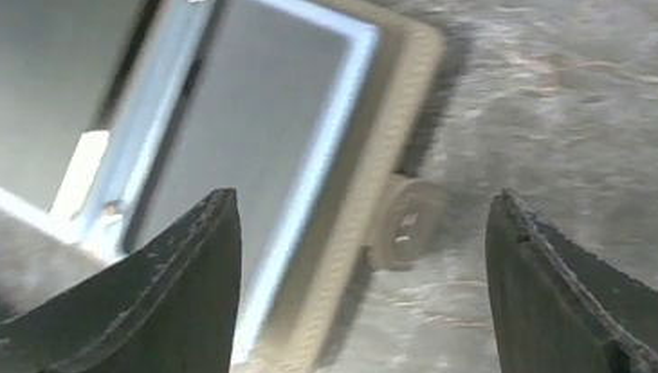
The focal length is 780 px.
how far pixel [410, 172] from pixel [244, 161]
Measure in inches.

1.8

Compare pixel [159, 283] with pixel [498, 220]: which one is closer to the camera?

pixel [159, 283]

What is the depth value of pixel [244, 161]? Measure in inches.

8.7

